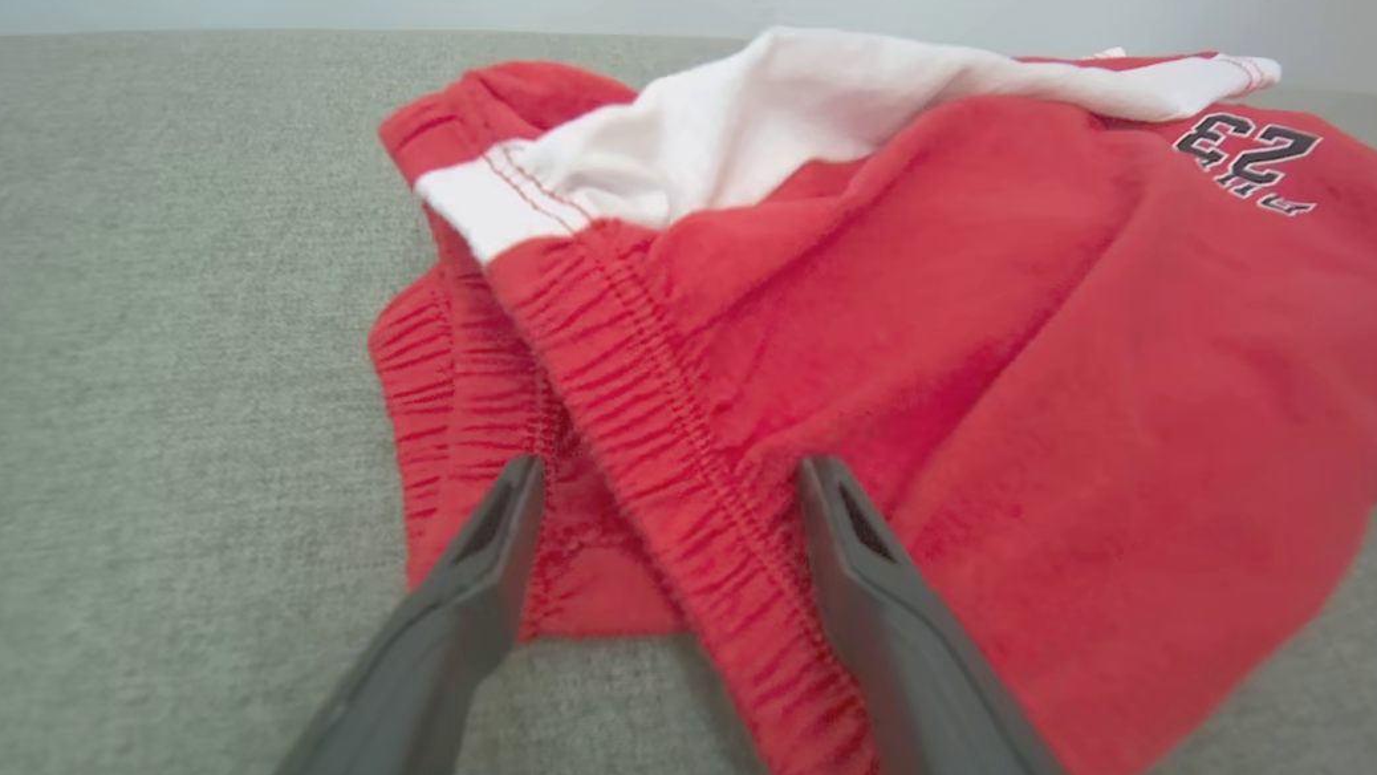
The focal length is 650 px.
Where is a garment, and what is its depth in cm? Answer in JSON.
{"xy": [1071, 289], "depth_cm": 11.9}
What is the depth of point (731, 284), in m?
0.104
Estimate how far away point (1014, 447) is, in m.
0.101
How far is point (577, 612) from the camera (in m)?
0.091
